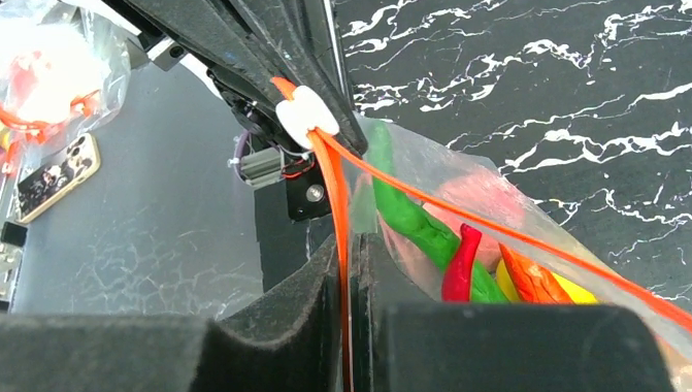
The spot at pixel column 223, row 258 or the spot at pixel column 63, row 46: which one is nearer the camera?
spot at pixel column 223, row 258

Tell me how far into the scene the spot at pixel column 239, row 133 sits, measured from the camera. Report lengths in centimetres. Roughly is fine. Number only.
56

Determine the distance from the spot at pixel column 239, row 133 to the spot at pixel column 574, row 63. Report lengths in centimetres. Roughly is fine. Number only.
39

